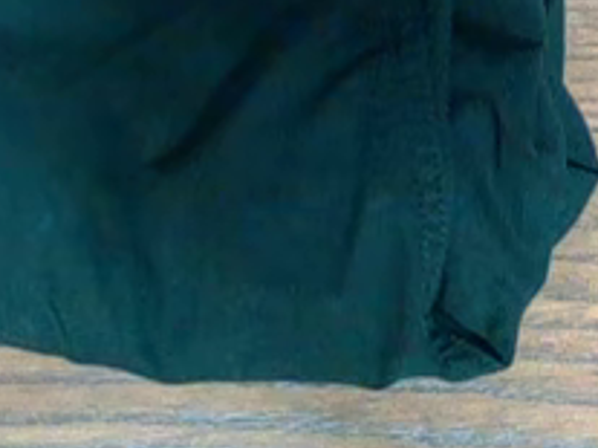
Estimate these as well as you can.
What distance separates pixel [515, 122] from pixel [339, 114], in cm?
5.5 cm
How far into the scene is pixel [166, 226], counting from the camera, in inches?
11.3 in
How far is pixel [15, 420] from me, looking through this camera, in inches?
12.0 in
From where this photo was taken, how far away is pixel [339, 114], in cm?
28.0 cm
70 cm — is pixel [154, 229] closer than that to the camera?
yes
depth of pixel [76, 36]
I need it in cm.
29.6 cm
